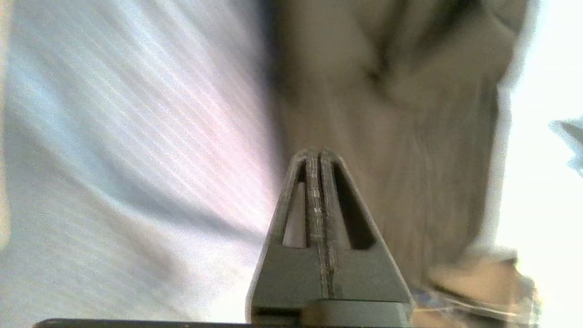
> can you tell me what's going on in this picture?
a dark, tapered gripper points into a blurry scene with what looks like pale cloth on the left and a dark brownish cloth beside it, against a bright white area.
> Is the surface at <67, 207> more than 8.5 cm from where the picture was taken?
Yes
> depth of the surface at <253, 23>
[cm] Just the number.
24.6
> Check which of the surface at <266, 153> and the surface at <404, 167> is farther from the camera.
surface at <404, 167>
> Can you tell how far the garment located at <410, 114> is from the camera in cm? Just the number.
32.4
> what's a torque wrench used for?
it's used to tighten bolts or nuts to a set amount of torque.
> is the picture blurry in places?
yes, quite blurry
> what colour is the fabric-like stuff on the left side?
it's a pale bluish white with a hint of pink.
